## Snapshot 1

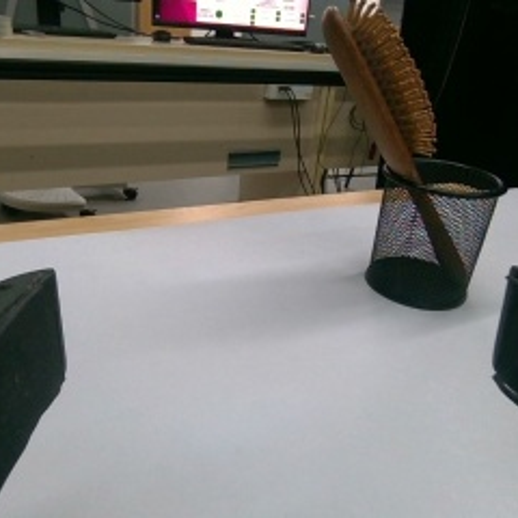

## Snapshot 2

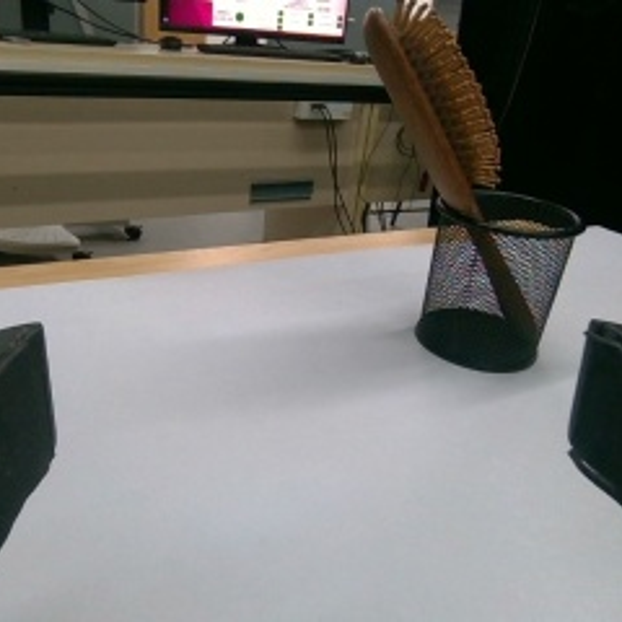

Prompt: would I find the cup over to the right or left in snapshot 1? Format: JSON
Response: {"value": "right"}

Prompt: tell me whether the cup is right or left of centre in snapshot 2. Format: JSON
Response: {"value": "right"}

